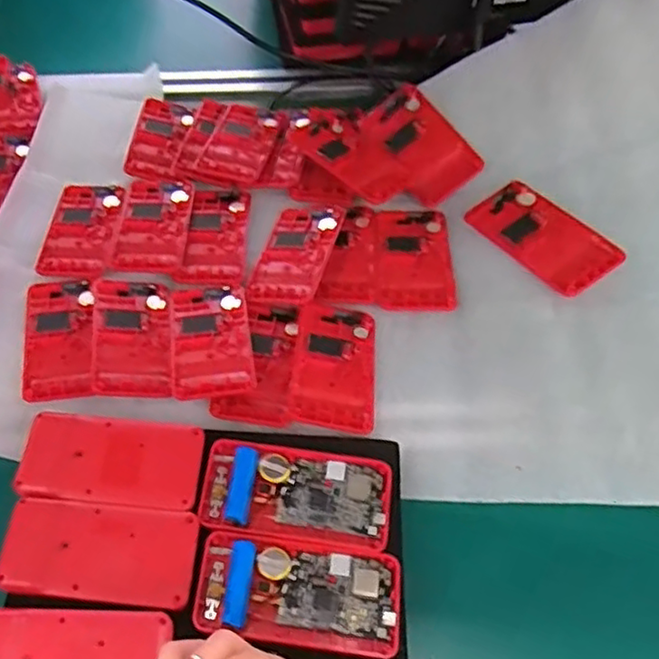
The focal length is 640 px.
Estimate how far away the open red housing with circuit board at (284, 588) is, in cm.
39.5
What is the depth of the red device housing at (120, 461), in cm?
43.7
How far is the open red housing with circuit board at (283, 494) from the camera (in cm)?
42.4
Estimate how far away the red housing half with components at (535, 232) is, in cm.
52.8
